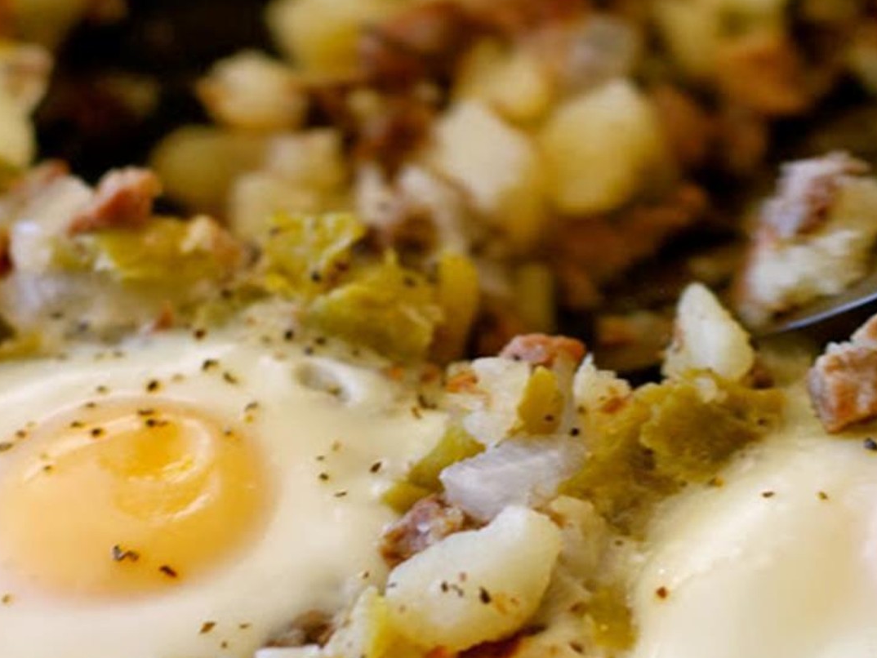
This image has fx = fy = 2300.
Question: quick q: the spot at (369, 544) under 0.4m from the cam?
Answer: yes

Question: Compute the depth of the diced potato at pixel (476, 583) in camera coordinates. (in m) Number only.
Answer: 0.299

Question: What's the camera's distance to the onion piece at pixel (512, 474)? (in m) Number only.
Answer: 0.315

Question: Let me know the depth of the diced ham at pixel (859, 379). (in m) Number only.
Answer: 0.316

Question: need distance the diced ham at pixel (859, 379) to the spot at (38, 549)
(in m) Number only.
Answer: 0.114

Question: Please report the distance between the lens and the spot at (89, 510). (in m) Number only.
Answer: 0.314

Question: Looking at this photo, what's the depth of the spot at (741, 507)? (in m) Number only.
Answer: 0.309

